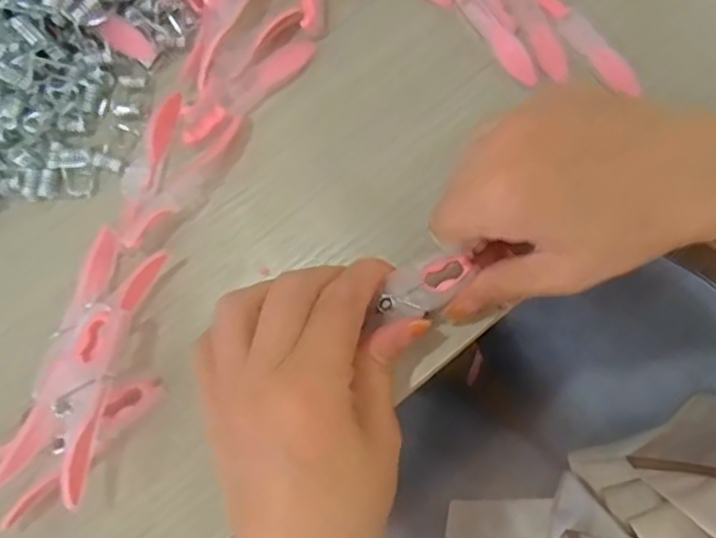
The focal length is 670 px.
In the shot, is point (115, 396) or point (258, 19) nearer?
point (115, 396)

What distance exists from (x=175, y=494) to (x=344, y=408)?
10.5cm

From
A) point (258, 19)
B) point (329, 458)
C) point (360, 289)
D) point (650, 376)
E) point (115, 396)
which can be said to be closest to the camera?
point (329, 458)

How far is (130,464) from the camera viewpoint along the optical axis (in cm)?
31.8

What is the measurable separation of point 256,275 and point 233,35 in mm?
119

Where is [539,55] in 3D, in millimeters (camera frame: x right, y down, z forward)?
(92, -108, 324)

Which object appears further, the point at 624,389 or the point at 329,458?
the point at 624,389

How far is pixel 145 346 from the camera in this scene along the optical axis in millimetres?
326

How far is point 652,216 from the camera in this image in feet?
0.779

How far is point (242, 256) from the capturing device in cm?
33.5

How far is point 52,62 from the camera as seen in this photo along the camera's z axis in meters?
0.350

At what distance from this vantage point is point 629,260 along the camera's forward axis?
9.86 inches

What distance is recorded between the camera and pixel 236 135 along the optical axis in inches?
13.28

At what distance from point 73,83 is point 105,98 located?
0.048 ft

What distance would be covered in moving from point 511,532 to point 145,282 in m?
0.284

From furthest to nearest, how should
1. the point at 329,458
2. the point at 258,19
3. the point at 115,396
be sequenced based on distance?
the point at 258,19 → the point at 115,396 → the point at 329,458

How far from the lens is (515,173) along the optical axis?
24.2cm

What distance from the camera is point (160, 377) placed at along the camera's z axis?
321 millimetres

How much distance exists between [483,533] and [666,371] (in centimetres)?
17.0

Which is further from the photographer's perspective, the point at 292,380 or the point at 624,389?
the point at 624,389

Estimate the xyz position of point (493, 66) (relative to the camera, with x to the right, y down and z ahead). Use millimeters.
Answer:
(69, -101, 324)

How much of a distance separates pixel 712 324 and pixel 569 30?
25.4 cm

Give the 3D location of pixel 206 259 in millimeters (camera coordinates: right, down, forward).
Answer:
(-67, -5, 333)
